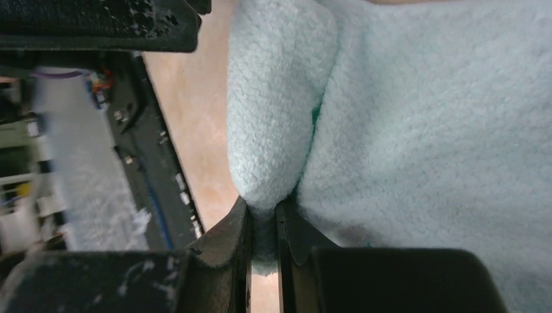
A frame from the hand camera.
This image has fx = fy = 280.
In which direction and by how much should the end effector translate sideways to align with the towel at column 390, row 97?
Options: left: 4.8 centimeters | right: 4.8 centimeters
right: 4.8 centimeters
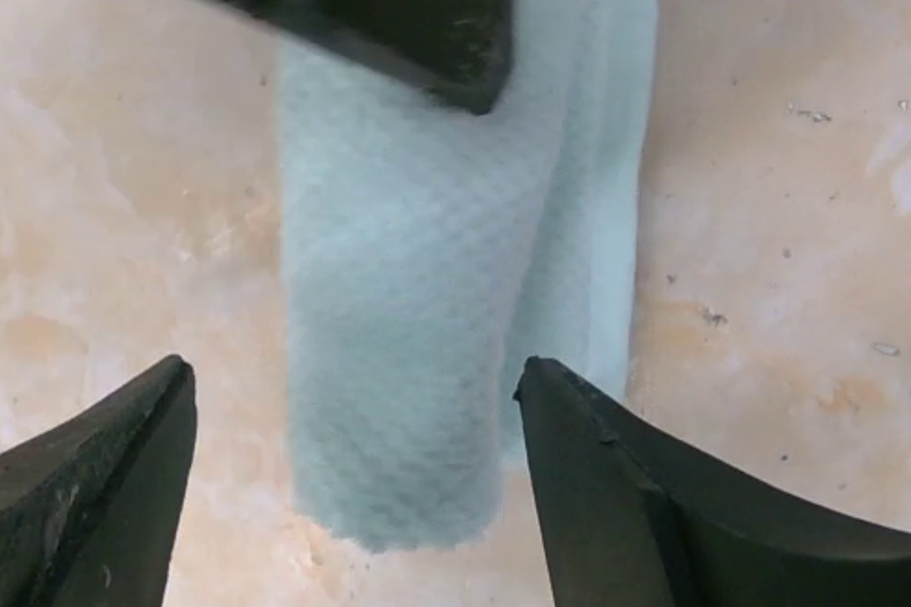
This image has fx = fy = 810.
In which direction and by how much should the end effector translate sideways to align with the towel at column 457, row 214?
right: 1.9 centimeters
